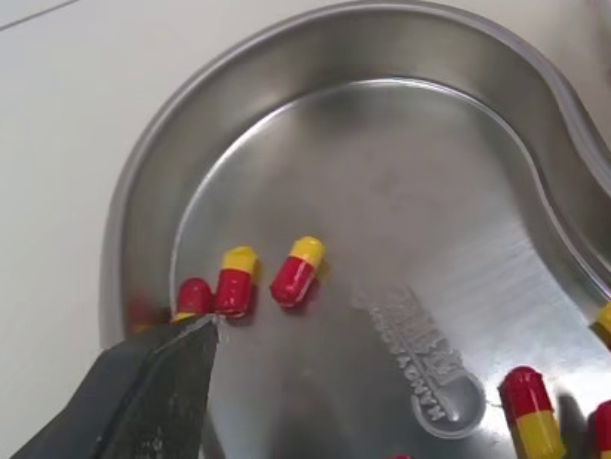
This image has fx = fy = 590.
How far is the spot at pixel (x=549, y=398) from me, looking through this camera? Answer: 0.114 m
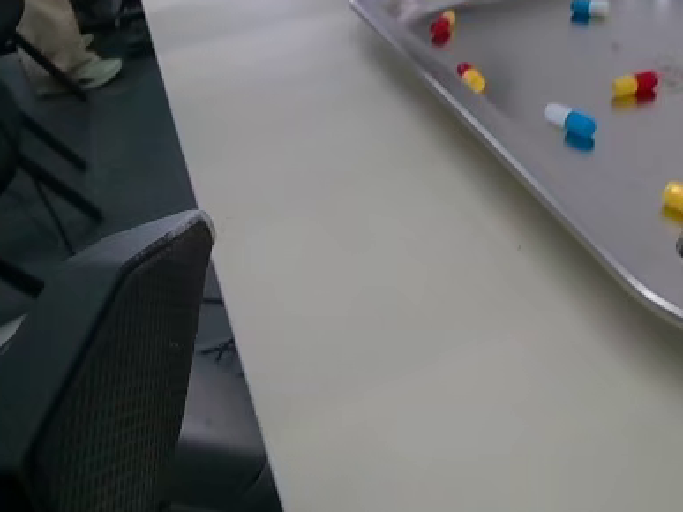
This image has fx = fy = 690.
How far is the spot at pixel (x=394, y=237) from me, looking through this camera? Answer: 0.228 m
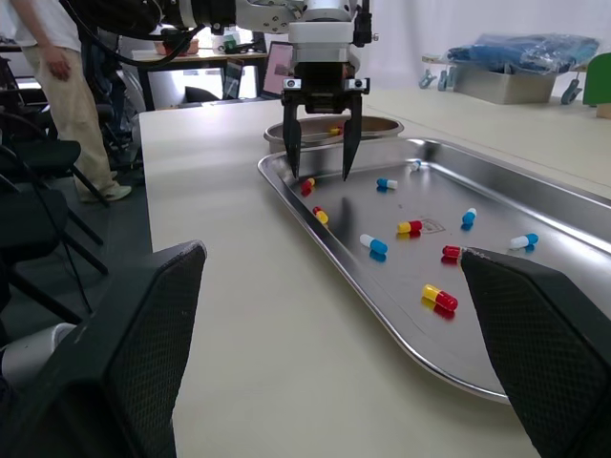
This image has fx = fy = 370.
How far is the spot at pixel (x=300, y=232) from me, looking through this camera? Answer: 0.284 m
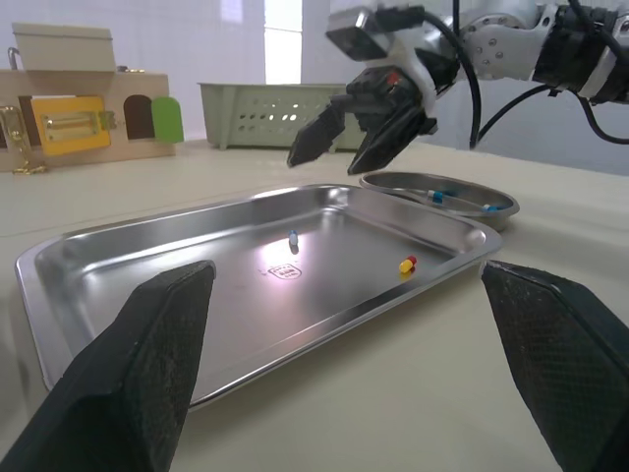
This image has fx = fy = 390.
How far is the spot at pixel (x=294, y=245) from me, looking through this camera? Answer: 0.323 m
